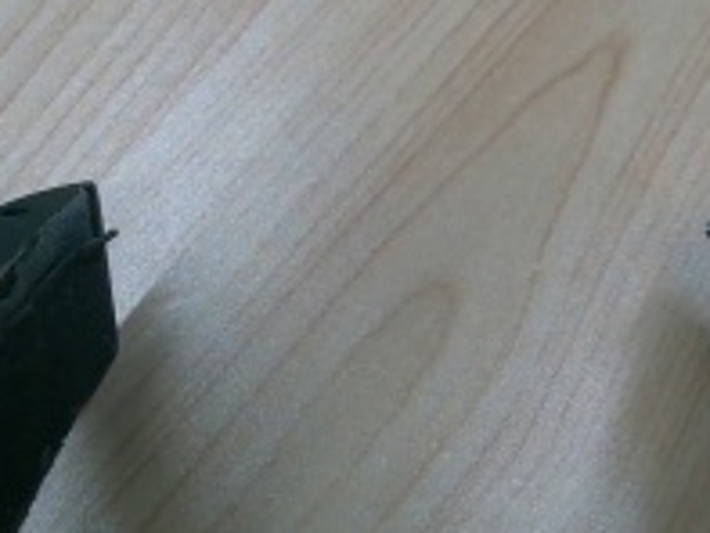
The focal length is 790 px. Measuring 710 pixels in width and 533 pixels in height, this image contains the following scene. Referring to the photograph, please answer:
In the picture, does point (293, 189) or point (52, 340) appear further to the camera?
point (293, 189)

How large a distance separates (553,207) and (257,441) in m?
0.05

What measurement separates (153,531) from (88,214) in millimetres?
38

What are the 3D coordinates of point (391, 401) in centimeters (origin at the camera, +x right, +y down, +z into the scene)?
(0.5, 1.7, 9.9)

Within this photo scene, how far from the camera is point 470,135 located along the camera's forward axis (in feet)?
0.37

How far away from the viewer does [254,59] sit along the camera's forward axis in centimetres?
11.9

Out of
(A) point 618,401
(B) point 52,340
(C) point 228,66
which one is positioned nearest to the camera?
(B) point 52,340

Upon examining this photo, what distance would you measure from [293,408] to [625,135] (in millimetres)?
62

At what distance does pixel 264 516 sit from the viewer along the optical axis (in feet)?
0.31

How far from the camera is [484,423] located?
98 mm

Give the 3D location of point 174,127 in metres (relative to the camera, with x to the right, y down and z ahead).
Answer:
(-0.026, -0.020, 0.114)

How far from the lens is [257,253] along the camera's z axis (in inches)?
4.20

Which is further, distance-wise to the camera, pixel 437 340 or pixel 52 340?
pixel 437 340

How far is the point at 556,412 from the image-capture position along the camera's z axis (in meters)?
0.10

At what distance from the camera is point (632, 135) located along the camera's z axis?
0.11 meters

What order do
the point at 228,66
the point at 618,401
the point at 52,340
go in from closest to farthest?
the point at 52,340 < the point at 618,401 < the point at 228,66

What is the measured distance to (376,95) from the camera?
0.12 m

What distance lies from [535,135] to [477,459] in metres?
0.05

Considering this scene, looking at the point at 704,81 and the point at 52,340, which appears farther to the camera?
the point at 704,81

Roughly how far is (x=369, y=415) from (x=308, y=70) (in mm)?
53

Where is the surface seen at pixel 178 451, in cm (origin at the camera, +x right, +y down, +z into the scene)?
(-2.2, 2.3, 9.7)

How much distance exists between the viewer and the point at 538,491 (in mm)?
94

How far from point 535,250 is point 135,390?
0.06 meters
